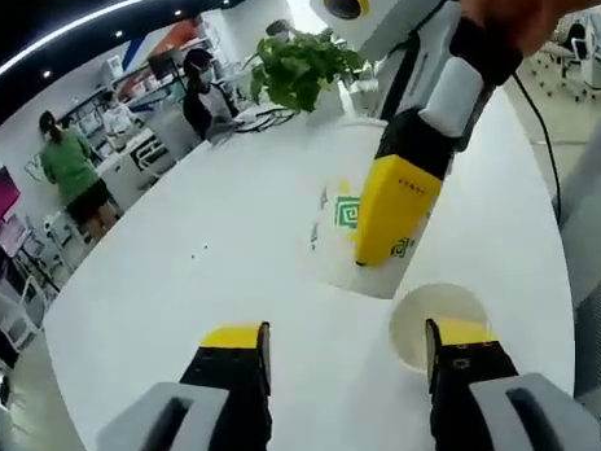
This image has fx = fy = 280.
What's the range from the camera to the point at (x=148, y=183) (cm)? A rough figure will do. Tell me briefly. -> Along the camera's viewing axis, the point at (x=148, y=183) is 244 centimeters out.
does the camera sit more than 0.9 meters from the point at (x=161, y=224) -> No
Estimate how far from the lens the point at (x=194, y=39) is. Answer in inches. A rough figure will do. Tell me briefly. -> From the lens, the point at (x=194, y=39) is about 190 inches away.
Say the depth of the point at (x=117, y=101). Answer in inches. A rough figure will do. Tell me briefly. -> From the lens, the point at (x=117, y=101) is about 132 inches away.
